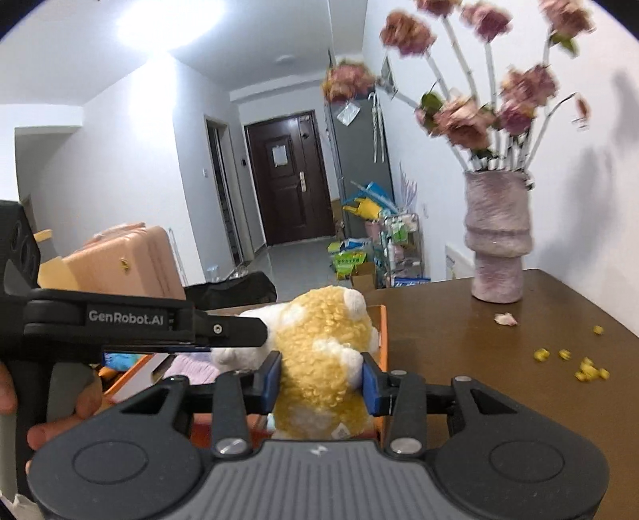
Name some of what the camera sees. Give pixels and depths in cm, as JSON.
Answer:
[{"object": "petal", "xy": [505, 319], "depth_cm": 42.0}, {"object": "dark wooden table", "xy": [519, 360], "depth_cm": 33.4}, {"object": "pink suitcase", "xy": [132, 260], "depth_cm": 52.2}]

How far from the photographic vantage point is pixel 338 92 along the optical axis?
0.326 metres

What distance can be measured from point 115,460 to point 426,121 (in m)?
0.501

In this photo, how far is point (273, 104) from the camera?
163.79 inches

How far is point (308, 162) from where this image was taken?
4.531 metres

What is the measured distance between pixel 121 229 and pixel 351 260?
242.7 centimetres

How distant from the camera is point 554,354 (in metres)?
0.320

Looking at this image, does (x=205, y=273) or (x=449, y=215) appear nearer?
(x=449, y=215)

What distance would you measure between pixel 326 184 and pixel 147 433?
4.907 metres

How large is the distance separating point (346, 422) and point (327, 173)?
4853 millimetres

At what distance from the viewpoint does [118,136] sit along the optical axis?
2.357 metres

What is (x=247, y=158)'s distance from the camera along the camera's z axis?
4.514m

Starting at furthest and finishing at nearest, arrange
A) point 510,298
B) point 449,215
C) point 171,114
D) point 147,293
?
point 171,114 → point 449,215 → point 147,293 → point 510,298

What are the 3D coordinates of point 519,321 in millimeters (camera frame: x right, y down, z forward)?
(337, 55, 420)

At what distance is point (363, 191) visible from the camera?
8.894ft

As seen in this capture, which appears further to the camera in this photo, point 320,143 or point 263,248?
point 263,248

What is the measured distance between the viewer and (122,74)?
205.0cm

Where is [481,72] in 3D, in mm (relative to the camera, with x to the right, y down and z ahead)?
(495, -668, 633)
